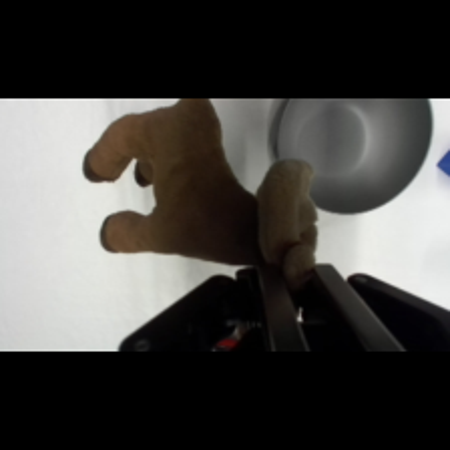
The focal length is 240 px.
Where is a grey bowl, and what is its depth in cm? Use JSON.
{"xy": [362, 153], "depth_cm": 33.3}
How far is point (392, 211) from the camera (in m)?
0.36
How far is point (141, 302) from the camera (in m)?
0.39
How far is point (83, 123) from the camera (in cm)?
32.8
